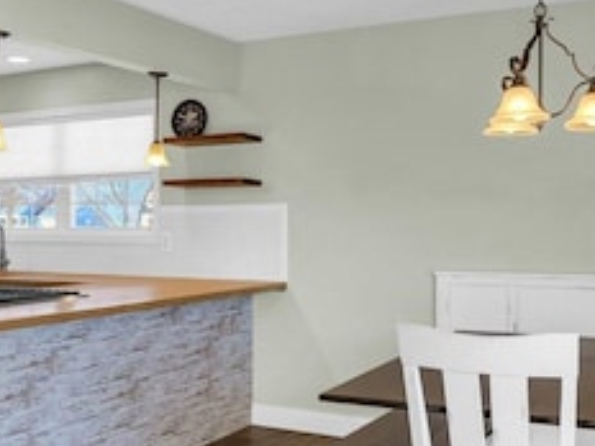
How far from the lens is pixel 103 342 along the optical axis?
12.5 ft

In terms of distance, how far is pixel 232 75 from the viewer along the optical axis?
5026 mm

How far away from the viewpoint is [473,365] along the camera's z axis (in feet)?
6.73

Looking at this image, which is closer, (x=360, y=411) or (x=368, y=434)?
(x=368, y=434)

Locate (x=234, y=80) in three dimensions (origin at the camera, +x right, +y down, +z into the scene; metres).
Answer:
(-0.39, -0.86, 5.06)

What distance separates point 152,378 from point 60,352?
710 mm

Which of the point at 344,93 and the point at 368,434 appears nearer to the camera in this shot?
the point at 368,434

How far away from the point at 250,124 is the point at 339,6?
3.49 feet

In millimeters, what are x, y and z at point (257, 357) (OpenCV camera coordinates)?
(-249, 828, 5036)

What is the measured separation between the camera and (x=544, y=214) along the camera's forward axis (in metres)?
4.22

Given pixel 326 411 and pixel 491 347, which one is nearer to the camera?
pixel 491 347

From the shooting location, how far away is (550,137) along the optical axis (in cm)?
421

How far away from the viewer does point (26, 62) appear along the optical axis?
5.63 meters

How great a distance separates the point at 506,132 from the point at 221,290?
2038mm

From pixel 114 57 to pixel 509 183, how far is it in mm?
2099

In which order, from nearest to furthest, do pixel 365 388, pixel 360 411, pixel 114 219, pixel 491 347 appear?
pixel 491 347, pixel 365 388, pixel 360 411, pixel 114 219

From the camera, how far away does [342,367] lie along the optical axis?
4.76 metres

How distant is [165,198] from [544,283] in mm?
2438

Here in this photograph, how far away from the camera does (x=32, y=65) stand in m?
5.73

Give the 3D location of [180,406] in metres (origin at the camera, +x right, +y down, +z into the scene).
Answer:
(-0.63, 0.98, 4.37)

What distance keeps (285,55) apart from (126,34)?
112 cm

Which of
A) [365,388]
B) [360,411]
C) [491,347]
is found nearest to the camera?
[491,347]

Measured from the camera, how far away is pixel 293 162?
16.2ft
